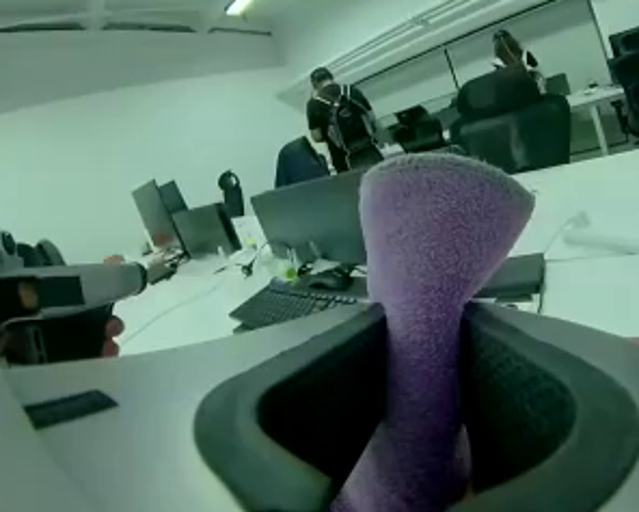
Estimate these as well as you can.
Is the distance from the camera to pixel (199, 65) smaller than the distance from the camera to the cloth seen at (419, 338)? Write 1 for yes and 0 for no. 0
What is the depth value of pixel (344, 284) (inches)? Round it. Seen from the camera, pixel (344, 284) lies at a depth of 30 in.
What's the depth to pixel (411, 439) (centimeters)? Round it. The estimated depth of pixel (411, 439) from the camera is 11 cm.
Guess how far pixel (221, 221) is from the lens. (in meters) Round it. Seen from the camera, pixel (221, 221) lies at a depth of 1.51 m.
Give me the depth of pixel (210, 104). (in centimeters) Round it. The camera sees pixel (210, 104) at a depth of 419 cm.
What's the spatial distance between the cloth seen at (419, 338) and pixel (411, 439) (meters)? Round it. Pixel (411, 439) lies at a distance from the cloth seen at (419, 338) of about 0.04 m.
